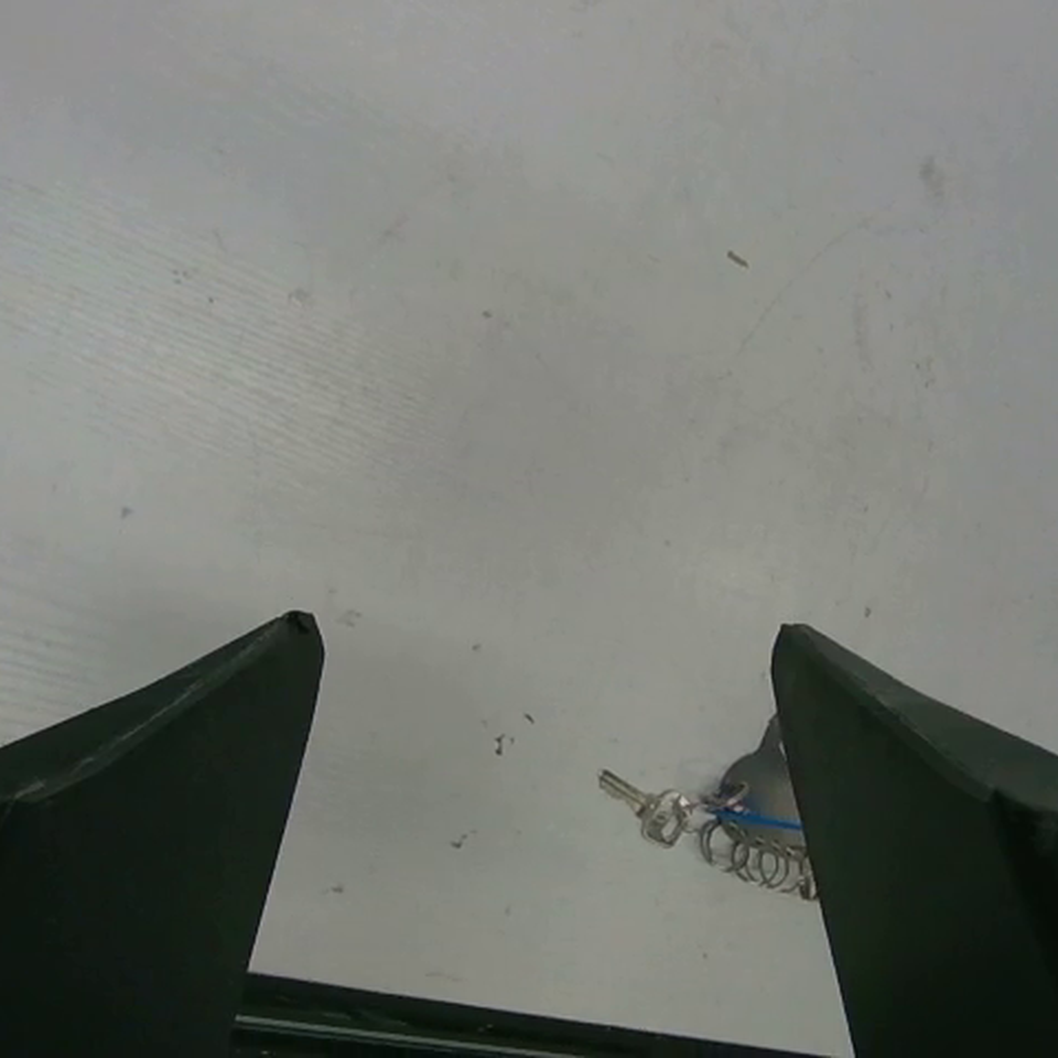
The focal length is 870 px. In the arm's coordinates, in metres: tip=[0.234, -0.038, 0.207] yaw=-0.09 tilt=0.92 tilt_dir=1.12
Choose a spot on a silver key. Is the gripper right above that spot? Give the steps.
Silver key: at (666, 810)
Going straight down, the gripper lands at: (343, 561)
Gap right in the picture ≈ 0.145 m
Gap up in the picture ≈ -0.117 m
Picture right, in the arm's axes = (cos(yaw), sin(yaw)) = (cos(-0.09), sin(-0.09)) = (0.996, -0.090)
Picture up, in the arm's axes = (-sin(yaw), cos(yaw)) = (0.090, 0.996)
Move = gap right × picture right + gap up × picture up = 0.145 × (0.996, -0.090) + (-0.117) × (0.090, 0.996) = (0.134, -0.130) m
New position = tip + move = (0.234, -0.038) + (0.134, -0.130) = (0.368, -0.168) m
Length of the move = √(0.134² + (-0.130)²) = 0.187 m
Lined up (within 0.02 m)? 0.187 ≥ 0.02, so no
